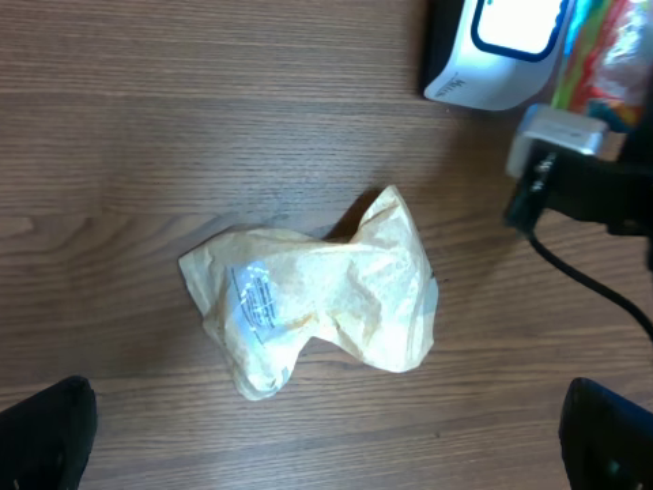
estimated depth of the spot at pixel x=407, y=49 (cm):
38.1
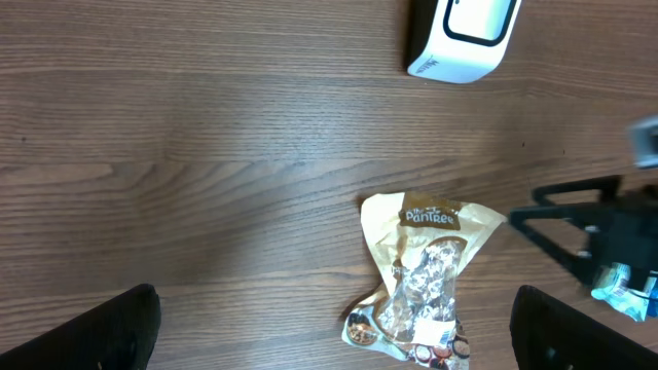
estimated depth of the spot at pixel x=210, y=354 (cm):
35.1
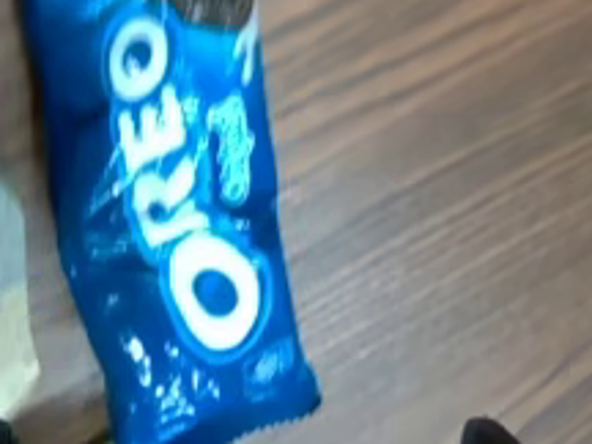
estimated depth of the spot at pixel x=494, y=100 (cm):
26.3
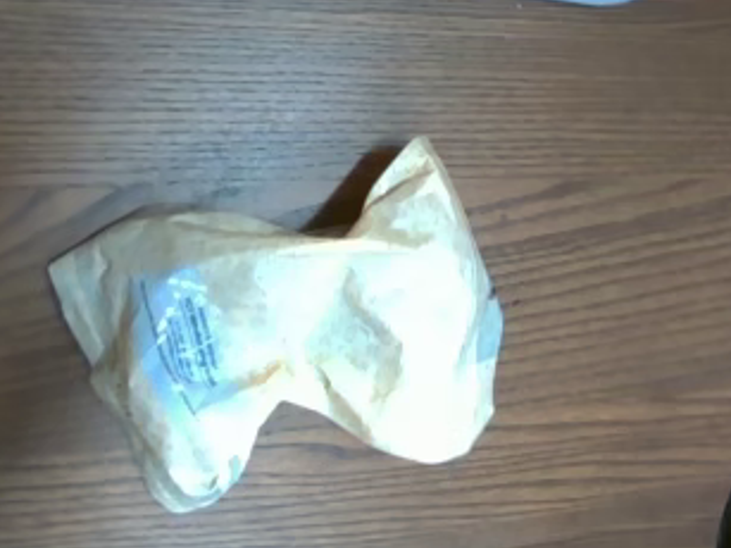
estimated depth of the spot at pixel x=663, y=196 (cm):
43.6
